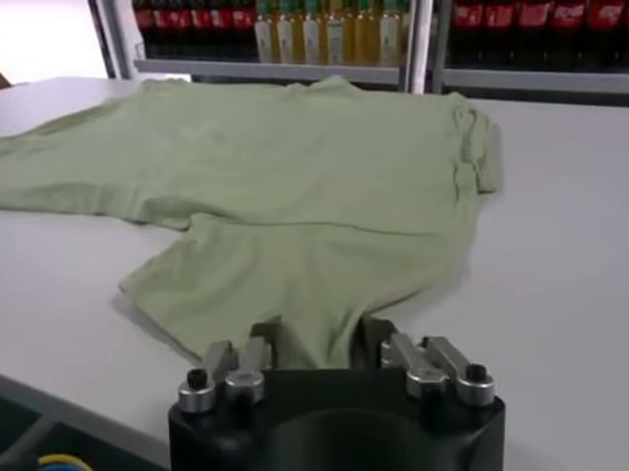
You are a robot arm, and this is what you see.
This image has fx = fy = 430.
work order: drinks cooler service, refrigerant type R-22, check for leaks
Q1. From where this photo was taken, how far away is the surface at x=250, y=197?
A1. That's 36.0 cm.

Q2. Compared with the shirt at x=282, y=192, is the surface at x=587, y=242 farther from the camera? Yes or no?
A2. no

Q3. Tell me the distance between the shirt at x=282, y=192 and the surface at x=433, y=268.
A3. Straight line: 15.3 cm.

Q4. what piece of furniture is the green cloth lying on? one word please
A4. table

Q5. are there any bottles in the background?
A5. yes, there are rows of bottles at the back.

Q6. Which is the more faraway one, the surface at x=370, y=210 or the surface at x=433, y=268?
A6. The surface at x=370, y=210 is the farther one.

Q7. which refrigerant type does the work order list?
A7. R-22

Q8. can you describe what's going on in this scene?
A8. a light green piece of clothing is spread out on a white table, with a black and silver gripper reaching in from the bottom edge. behind the table there are shelves lined with bottles, some dark with red labels and some yellowish.

